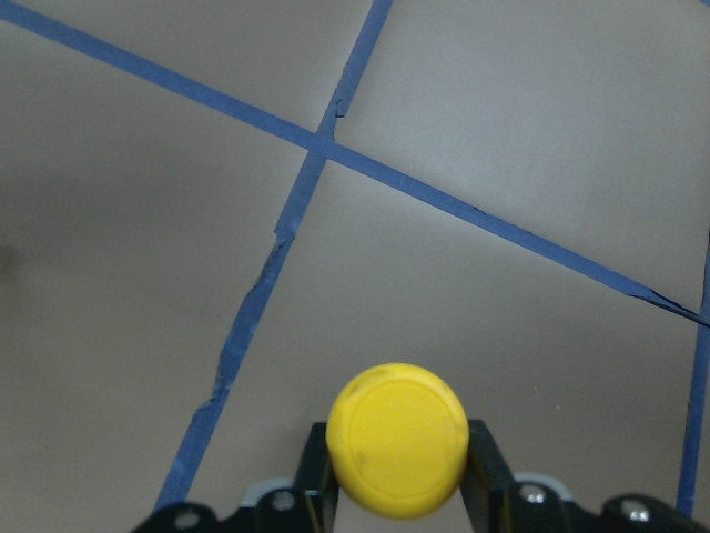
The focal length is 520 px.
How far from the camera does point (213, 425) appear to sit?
21.6 centimetres

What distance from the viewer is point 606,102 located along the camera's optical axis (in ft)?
1.048

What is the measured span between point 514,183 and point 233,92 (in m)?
0.156

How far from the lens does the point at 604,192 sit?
0.996ft

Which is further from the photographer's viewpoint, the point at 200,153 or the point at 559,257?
the point at 559,257

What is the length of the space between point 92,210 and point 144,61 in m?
0.076

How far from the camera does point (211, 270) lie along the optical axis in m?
0.230

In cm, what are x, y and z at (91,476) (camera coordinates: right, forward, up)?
(-10.3, 19.9, -8.1)

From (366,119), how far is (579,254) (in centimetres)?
14.0

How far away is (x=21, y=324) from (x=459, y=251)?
0.200 metres

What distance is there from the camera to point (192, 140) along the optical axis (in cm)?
24.0

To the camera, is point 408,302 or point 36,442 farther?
point 408,302

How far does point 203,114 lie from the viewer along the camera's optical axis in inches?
9.63

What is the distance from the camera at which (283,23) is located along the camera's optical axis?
0.865 feet

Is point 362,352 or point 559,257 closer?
point 362,352

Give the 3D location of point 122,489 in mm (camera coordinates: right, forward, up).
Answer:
(-91, 201, -86)

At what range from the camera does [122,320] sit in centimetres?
21.5
